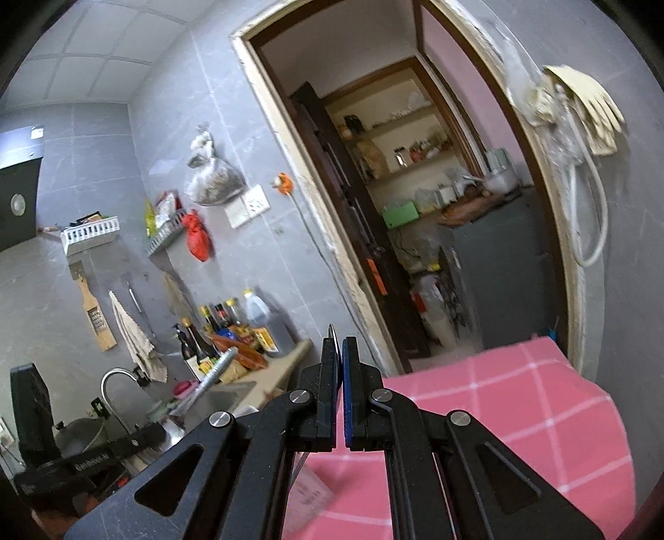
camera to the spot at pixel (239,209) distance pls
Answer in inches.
31.7
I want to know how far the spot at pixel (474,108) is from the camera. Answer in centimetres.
109.7
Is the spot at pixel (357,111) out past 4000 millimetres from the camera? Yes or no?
No.
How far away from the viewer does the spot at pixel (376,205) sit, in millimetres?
1982
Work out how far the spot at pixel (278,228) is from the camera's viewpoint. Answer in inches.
31.2
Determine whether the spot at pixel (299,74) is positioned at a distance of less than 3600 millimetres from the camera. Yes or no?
Yes.
